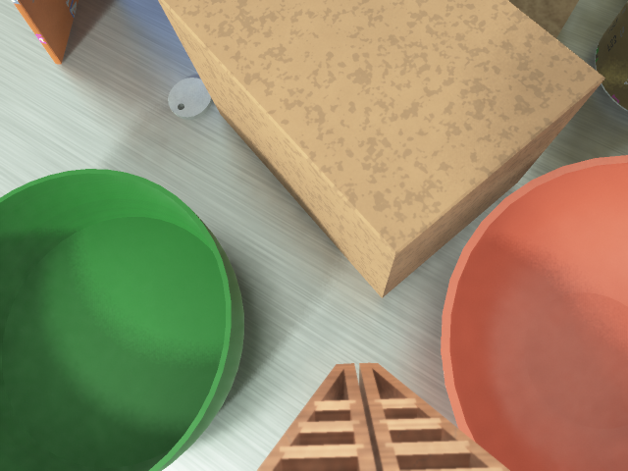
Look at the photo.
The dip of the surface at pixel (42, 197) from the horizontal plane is 88°.
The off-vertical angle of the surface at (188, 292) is 90°.
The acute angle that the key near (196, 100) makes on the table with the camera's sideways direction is 62°.
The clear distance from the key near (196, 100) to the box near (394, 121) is 9 mm.
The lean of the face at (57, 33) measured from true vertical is 12°.
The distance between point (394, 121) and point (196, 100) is 147 mm.
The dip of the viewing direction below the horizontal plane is 73°.
